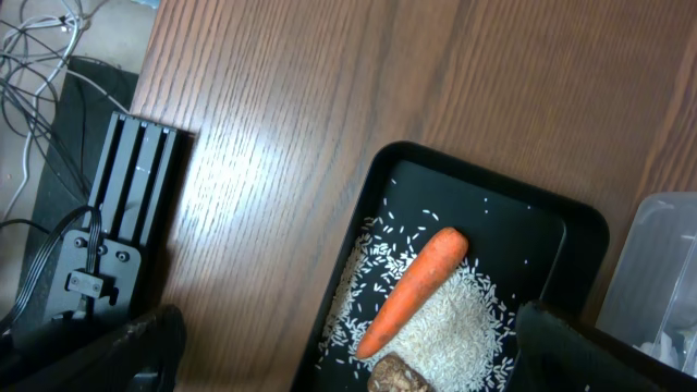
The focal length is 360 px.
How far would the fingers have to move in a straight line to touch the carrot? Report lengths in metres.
0.197 metres
